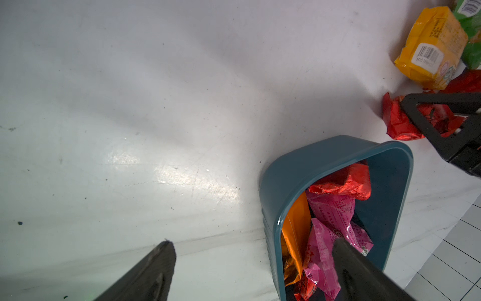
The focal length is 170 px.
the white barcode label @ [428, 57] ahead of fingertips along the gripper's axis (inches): 5
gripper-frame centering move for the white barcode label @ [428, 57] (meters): 0.19 to the right / 0.09 up
